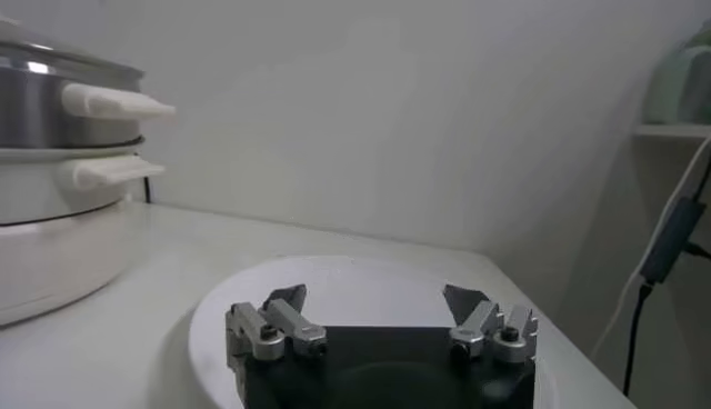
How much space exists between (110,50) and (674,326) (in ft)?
3.732

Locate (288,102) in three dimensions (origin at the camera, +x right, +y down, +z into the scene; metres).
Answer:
(-0.122, -0.177, 0.623)

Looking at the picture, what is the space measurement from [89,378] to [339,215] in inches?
17.78

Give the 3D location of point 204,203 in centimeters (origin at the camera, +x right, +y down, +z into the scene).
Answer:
(-28.1, -0.4, 65.9)

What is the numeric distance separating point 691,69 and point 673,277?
0.372 meters

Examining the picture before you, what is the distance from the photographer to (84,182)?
0.298 m

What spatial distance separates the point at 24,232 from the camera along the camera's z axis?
284mm

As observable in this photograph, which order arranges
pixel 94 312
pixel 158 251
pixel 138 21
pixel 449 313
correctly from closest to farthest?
pixel 94 312, pixel 449 313, pixel 158 251, pixel 138 21

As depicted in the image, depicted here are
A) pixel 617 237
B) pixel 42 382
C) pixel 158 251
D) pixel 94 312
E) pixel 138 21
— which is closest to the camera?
pixel 42 382

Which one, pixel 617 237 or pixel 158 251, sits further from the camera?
pixel 617 237

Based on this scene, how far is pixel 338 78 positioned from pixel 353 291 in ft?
1.197

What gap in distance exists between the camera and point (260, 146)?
2.092 feet

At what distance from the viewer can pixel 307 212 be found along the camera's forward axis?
2.190ft

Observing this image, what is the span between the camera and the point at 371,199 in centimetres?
66.4

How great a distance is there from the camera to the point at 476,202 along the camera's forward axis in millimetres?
673

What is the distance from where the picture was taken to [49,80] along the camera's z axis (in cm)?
27.0

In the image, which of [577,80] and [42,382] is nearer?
[42,382]

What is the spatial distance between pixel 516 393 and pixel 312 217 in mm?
563

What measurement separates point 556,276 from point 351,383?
711 mm

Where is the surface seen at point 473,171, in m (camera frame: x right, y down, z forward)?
(0.207, -0.062, 0.658)

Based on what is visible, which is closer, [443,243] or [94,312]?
[94,312]

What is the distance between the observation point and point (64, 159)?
0.291 m

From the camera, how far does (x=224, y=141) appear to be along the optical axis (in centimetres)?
63.5
